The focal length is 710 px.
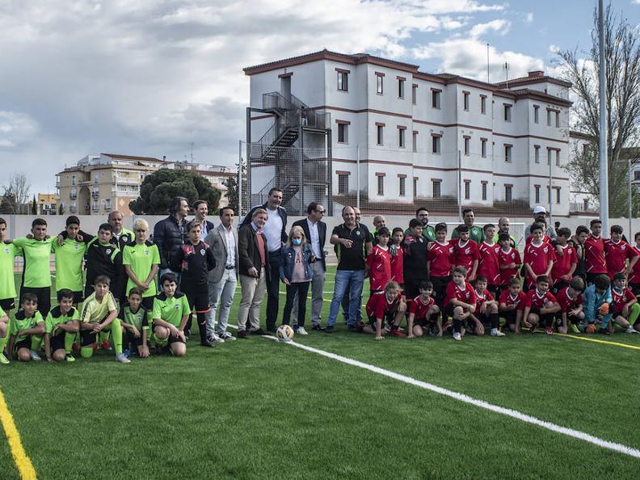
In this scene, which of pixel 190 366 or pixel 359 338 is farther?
pixel 359 338

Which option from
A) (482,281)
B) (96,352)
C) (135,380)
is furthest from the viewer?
(482,281)

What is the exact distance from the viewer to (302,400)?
631 cm

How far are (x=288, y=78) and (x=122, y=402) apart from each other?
37476mm

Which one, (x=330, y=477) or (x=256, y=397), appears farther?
(x=256, y=397)

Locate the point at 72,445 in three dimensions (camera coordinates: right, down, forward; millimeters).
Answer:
(-1744, 1450, 4895)

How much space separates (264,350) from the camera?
28.7ft

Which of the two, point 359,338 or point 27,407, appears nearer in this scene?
point 27,407

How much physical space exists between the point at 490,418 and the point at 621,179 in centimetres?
4792

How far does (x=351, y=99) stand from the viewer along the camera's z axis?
4184 cm

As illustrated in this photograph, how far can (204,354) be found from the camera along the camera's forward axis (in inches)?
332

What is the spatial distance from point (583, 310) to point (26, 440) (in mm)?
8472

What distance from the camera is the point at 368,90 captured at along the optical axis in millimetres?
41435

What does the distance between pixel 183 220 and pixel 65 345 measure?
91.0 inches

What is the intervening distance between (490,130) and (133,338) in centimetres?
4514

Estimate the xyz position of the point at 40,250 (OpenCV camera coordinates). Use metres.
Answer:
(-3.43, 0.13, 8.41)

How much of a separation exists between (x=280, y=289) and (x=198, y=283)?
864cm

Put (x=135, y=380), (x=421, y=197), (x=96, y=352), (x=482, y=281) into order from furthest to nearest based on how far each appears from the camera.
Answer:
(x=421, y=197), (x=482, y=281), (x=96, y=352), (x=135, y=380)

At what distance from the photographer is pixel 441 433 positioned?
5417 mm

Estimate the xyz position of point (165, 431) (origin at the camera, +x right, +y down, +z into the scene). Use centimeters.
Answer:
(-117, 144, 528)

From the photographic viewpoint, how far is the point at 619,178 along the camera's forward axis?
48.5 m

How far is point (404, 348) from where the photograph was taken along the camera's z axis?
913 cm

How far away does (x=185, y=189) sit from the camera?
56981 mm
